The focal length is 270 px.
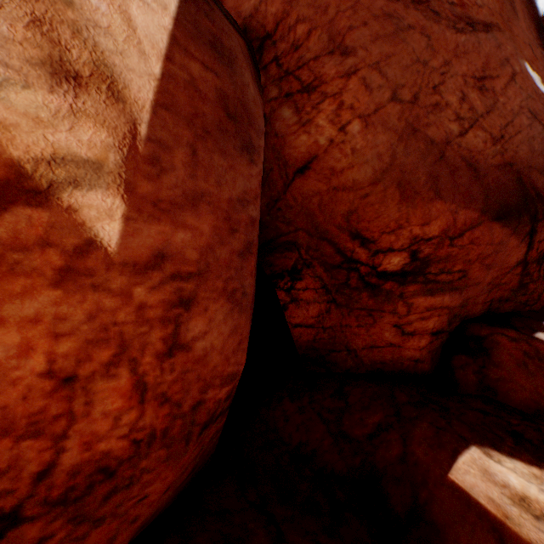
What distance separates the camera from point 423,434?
5156 mm

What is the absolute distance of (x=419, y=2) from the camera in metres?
5.80

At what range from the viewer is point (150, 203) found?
8.36 feet

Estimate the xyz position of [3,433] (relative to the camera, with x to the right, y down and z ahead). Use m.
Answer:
(-2.10, 1.26, 2.13)

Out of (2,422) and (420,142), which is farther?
(420,142)

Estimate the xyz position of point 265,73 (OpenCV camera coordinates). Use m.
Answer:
(-0.14, -4.28, 5.86)

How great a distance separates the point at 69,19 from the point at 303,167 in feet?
15.4

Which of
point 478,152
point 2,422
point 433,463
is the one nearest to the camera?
point 2,422

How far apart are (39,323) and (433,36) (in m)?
8.48

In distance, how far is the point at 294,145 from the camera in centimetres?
605

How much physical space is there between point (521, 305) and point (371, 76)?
7102mm

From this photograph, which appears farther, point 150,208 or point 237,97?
point 237,97

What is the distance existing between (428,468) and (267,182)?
655cm

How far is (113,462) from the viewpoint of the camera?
270 cm

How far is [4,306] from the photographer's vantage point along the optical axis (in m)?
1.94

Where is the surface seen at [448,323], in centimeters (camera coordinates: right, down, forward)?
(452, 132, 698)

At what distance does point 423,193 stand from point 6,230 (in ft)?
21.1

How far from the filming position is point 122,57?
230 cm

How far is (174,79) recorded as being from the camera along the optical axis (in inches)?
107

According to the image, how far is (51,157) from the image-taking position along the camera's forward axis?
192cm

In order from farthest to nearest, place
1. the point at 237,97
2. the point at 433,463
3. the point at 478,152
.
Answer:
the point at 478,152, the point at 433,463, the point at 237,97

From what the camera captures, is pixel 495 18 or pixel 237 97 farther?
pixel 495 18

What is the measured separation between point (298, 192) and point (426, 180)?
2.70 m
